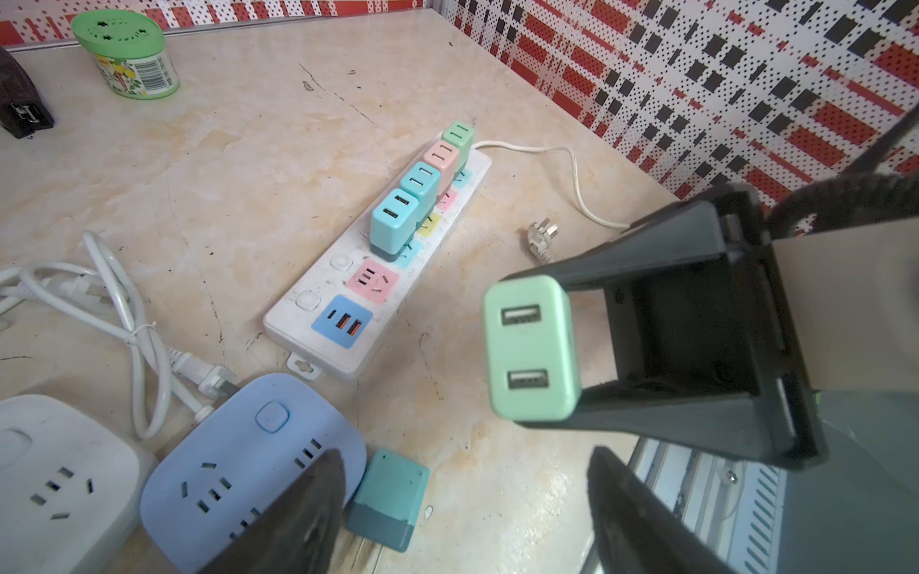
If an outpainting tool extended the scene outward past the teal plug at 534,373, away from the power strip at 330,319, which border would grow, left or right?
right
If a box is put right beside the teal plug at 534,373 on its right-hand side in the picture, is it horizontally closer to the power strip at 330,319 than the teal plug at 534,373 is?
no
